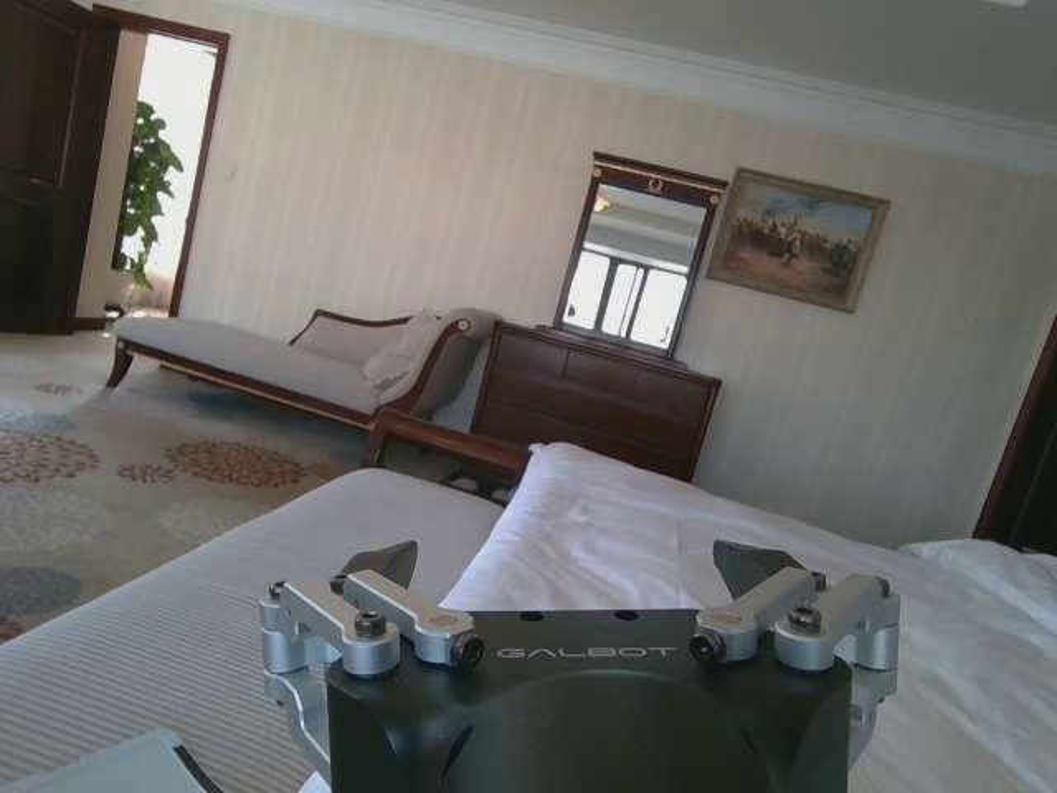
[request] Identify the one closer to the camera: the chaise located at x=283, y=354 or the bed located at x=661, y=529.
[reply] The bed
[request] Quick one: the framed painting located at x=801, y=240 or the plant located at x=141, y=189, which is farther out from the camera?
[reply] The plant
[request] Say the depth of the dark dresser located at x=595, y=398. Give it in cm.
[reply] About 327.2 cm
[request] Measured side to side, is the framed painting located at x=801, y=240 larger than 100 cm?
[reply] Nope
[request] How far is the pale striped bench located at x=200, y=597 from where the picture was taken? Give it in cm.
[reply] About 96.3 cm
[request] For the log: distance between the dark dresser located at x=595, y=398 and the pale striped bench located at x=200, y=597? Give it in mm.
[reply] About 2470 mm
